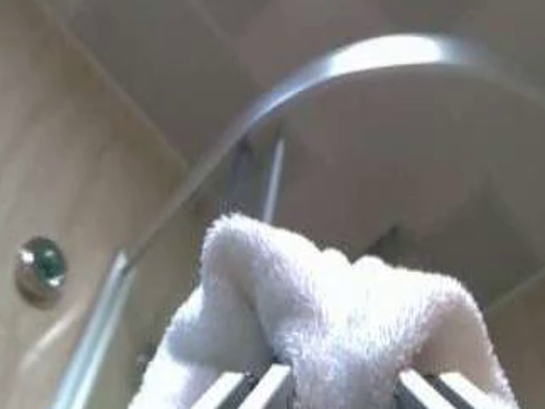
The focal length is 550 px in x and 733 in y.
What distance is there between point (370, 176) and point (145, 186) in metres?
0.541

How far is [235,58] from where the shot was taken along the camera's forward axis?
127.7 cm

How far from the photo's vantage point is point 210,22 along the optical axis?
124.7cm

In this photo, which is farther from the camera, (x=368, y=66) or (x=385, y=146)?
(x=385, y=146)

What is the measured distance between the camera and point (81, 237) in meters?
1.123

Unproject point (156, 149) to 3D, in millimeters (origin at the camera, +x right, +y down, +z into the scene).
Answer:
(-289, -103, 1387)

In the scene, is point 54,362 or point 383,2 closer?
point 54,362

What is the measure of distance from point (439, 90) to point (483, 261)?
0.394 meters

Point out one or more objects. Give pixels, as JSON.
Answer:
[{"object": "towel", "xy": [324, 301]}]

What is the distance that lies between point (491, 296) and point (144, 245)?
0.922 m

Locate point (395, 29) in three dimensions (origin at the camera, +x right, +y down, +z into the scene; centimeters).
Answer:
(27.5, -29.1, 119.5)

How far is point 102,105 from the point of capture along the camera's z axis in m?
1.312

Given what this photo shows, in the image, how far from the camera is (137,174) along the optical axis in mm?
1310

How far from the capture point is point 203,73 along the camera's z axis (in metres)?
1.306

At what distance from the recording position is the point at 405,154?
4.265ft

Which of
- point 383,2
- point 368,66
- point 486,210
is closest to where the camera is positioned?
point 368,66

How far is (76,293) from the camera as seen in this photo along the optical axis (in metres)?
1.062

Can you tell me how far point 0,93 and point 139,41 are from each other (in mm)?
314
